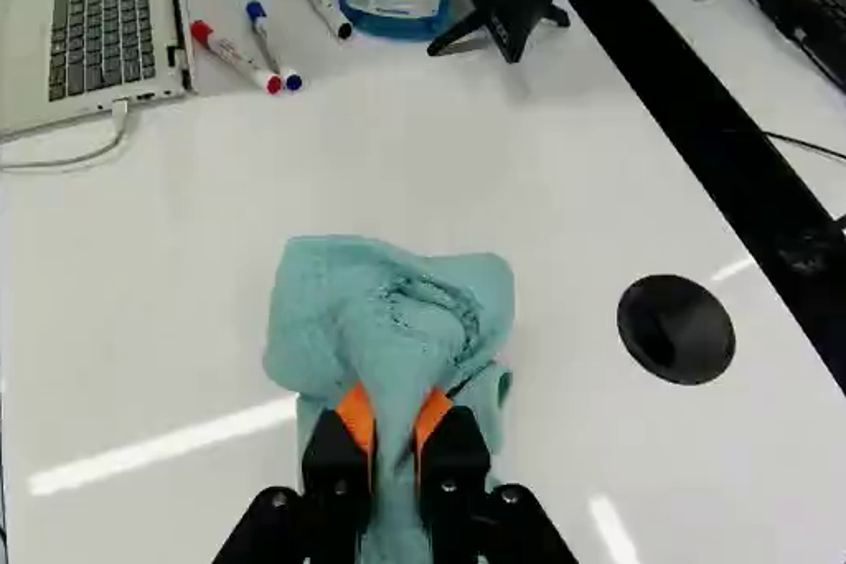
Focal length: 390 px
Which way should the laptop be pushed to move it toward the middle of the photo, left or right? right
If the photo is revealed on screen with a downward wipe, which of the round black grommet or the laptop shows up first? the laptop
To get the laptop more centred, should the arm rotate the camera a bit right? no
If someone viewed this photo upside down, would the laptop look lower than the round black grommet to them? yes
